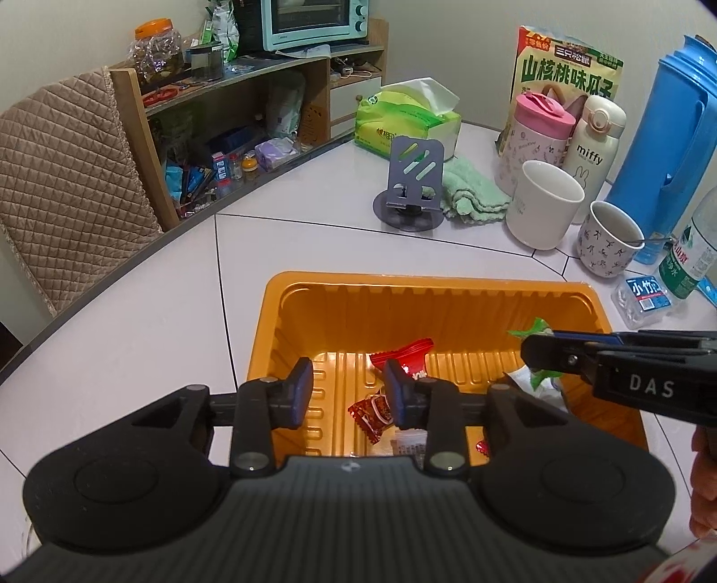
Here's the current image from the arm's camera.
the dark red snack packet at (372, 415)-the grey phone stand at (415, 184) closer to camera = The dark red snack packet.
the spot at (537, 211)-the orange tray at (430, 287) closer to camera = The orange tray at (430, 287).
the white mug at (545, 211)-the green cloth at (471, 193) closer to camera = The white mug.
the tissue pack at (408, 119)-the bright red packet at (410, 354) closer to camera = The bright red packet.
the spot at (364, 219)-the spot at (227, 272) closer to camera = The spot at (227, 272).
